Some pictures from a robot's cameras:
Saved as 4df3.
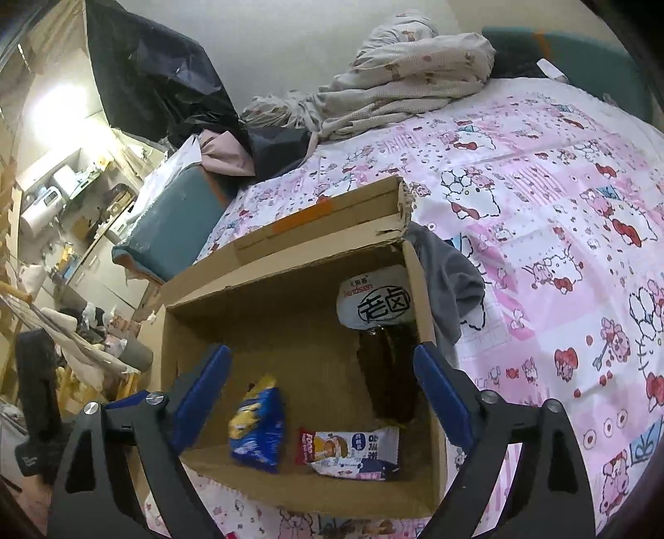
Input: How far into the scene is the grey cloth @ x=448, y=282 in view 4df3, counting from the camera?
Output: 23.5 centimeters.
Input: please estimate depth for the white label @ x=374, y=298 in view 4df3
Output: 19.5 centimeters.
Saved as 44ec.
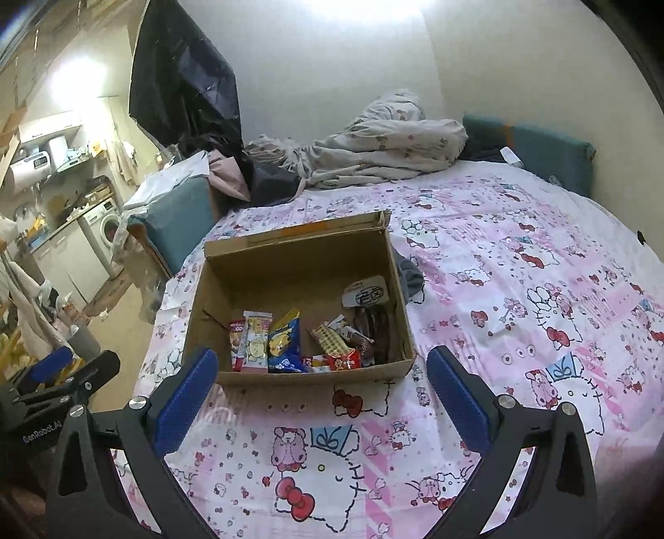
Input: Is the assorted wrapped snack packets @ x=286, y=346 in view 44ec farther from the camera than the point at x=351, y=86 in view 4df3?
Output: No.
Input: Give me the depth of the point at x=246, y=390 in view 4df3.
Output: 29.6 centimeters.
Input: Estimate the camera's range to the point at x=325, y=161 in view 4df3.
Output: 72.4 centimeters.
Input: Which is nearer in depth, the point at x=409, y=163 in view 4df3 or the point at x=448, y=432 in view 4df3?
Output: The point at x=448, y=432 in view 4df3.
